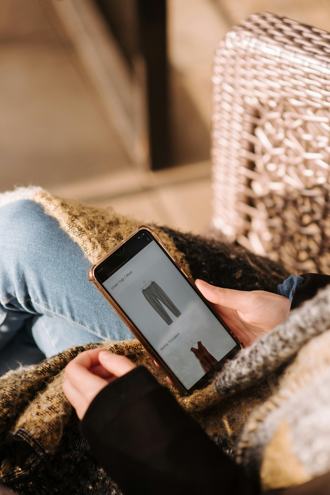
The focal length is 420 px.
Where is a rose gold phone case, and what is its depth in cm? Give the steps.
Location: (128, 320)
Endpoints: (114, 247), (187, 393)
Size in the image = sqrt((187 - 114)**2 + (393 - 247)**2) = 163 px
Physical size ~ 15.9 cm
Depth = focal length * physical size / size in the image = 420 * 15.9 / 163 = 41.0 cm
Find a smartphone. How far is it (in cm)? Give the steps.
Location: (165, 310)
Endpoints: (116, 246), (215, 374)
Size in the image = sqrt((215 - 116)**2 + (374 - 246)**2) = 162 px
Physical size ~ 16.6 cm
Depth = focal length * physical size / size in the image = 420 * 16.6 / 162 = 43.0 cm
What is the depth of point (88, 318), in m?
0.47
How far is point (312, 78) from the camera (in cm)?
47.7
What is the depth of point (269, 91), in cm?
52.9
